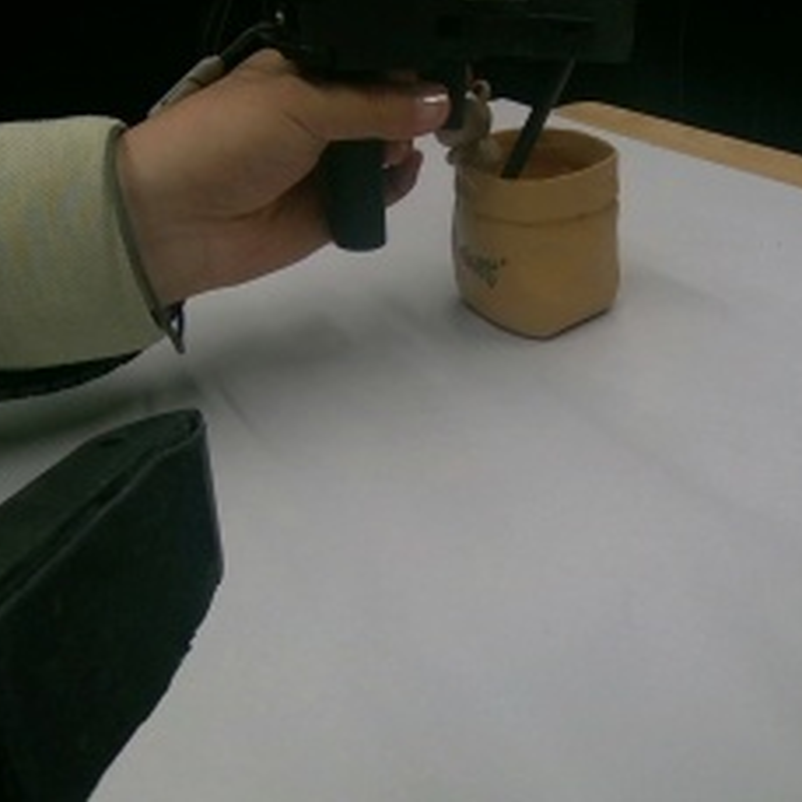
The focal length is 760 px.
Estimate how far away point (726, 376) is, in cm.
32.5
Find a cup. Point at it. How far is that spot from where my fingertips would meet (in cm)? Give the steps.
Where the fingertips would meet: pixel (577, 425), depth ≈ 11.2 cm
Cup: pixel (537, 229), depth ≈ 32.7 cm
Ahead = object depth - fingertip depth = 32.7 - 11.2 = 21.5 cm
Right of the fingertips ≈ 0.0 cm
Down from the fingertips ≈ -7.2 cm
Total distance = √(ahead² + right² + down²) = √(21.5² + 0.0² + (-7.2)²) = 22.7 cm
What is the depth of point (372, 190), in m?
0.32
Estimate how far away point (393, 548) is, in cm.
25.6
